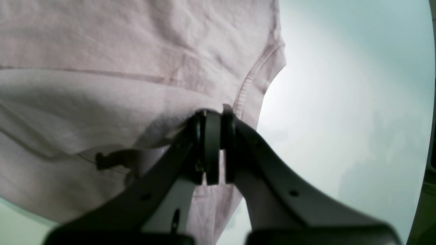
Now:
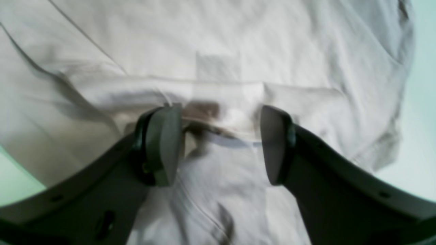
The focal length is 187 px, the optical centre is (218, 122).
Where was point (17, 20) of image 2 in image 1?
out of view
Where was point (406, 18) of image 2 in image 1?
out of view
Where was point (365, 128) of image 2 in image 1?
[246, 47]
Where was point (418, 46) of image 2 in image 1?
out of view
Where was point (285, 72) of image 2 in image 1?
[138, 19]
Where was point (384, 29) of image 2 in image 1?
out of view
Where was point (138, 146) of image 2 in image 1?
on the gripper
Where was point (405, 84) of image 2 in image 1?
out of view
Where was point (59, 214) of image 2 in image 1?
on the gripper
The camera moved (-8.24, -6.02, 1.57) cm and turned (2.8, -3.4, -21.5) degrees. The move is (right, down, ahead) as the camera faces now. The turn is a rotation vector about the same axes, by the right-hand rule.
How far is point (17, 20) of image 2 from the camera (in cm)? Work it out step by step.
Match in image 1: out of view, so can't triangulate
Estimated depth ≈ 10.3 cm
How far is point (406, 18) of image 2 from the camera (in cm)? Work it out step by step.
Match in image 1: out of view, so can't triangulate
Estimated depth ≈ 20.6 cm
